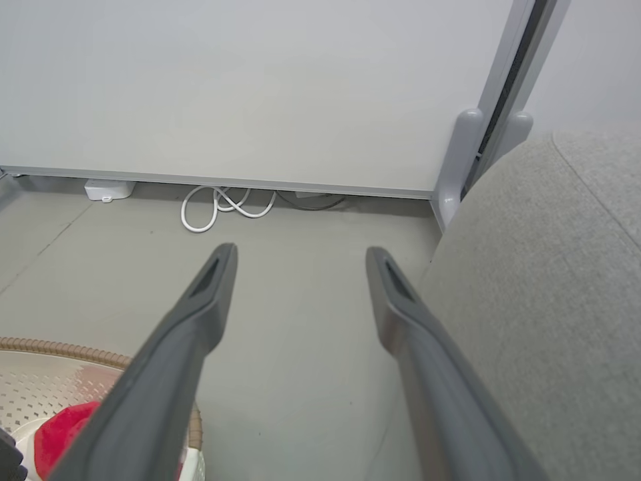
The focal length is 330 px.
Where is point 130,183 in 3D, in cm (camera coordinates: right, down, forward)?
(-43.6, -13.1, 71.5)

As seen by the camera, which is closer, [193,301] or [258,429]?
[193,301]

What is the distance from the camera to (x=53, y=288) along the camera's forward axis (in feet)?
1.712

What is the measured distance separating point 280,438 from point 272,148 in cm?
46.0

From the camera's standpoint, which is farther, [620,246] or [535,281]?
[535,281]

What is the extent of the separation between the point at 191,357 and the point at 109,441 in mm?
22

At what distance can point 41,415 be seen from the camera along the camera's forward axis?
346 mm

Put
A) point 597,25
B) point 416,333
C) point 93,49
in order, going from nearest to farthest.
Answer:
point 416,333 < point 597,25 < point 93,49

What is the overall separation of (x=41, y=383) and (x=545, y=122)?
0.781 m

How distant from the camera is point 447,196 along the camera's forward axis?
0.630 m

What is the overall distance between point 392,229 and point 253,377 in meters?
0.399

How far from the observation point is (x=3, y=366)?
0.974ft

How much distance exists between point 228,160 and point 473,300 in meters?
0.504

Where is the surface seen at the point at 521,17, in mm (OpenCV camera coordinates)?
(275, -306, 442)

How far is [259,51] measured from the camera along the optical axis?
19.06 inches

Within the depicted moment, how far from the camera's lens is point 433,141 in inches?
22.58

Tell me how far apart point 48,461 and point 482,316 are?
1.366ft

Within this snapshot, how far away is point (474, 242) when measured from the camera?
0.922 ft

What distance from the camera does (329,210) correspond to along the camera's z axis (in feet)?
2.344

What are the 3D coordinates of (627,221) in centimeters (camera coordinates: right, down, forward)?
(16.5, -1.0, 17.6)

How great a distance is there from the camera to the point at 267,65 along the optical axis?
497mm

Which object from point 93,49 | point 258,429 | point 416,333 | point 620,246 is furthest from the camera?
point 93,49

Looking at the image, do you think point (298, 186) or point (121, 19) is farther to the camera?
point (298, 186)
